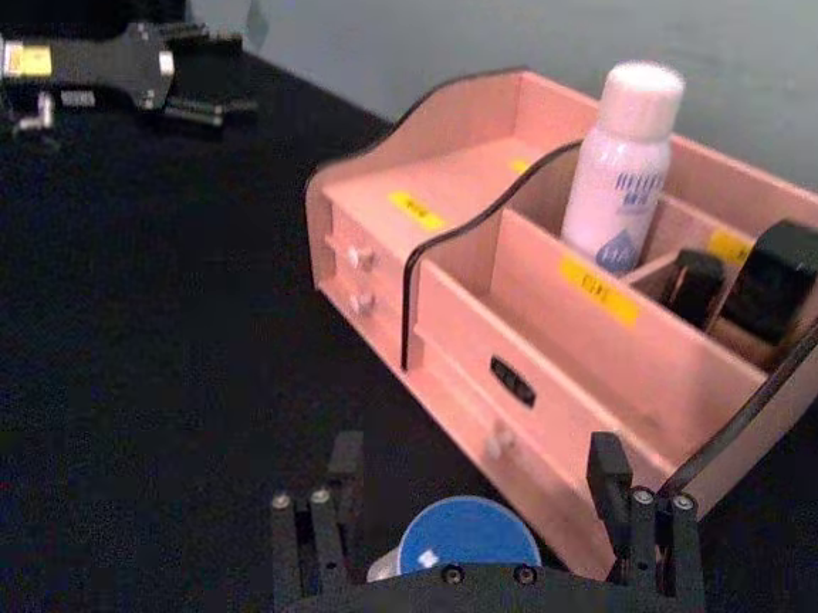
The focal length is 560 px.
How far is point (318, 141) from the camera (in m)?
0.621
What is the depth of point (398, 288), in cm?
32.7
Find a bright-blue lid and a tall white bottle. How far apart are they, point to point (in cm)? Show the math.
Bright-blue lid: pixel (462, 528), depth ≈ 21.8 cm
Tall white bottle: pixel (622, 165), depth ≈ 26.2 cm
Difference across the image ≈ 16.9 cm
Depth difference = 26.2 - 21.8 = 4.4 cm
Straight-line distance = sqrt(difference across the image^2 + depth difference^2) = sqrt(16.9^2 + 4.4^2) = 17.5 cm
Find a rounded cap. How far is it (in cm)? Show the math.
Position in the image: (642, 91)
Edges: (604, 91), (677, 110)
Span in pixels = sqrt((677 - 604)^2 + (110 - 91)^2) = 75 px
Real span ≈ 3.4 cm
Distance = focal length * real span / span in pixels = 560 * 3.4 / 75 = 25.4 cm
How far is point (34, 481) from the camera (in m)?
0.280
